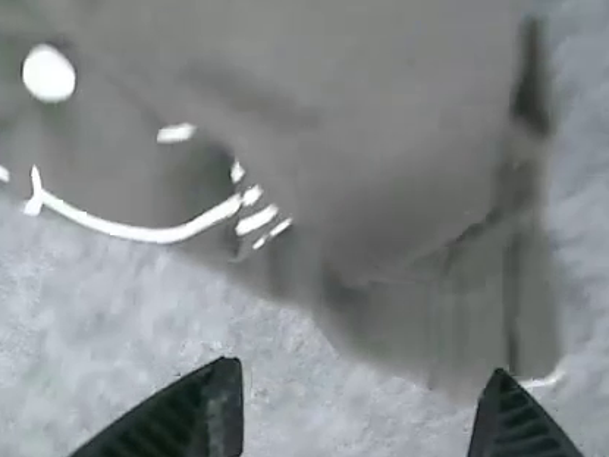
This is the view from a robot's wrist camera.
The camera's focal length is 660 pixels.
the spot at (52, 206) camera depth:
17.5 cm.
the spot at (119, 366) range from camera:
21.3 cm.
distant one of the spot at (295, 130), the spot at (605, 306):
The spot at (605, 306).
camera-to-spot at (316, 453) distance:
22.8 cm.
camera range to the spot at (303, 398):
21.7 cm.
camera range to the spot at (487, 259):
19.1 cm.
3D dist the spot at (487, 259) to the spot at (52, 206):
12.1 cm.
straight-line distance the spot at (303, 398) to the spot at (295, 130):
9.5 cm.
